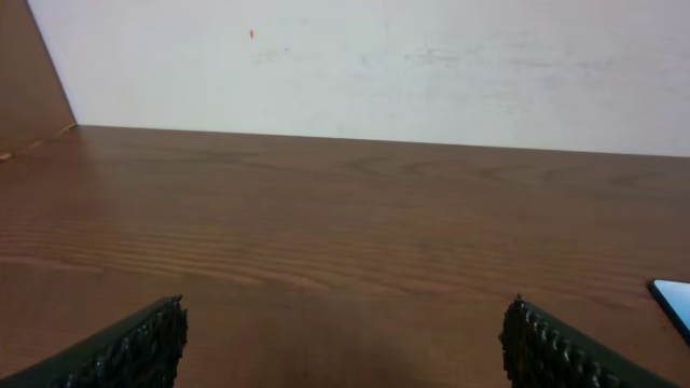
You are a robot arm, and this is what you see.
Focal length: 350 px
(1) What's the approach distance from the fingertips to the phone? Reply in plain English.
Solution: That'd be 17.6cm.
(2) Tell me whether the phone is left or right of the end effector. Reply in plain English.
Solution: It's right for the phone.
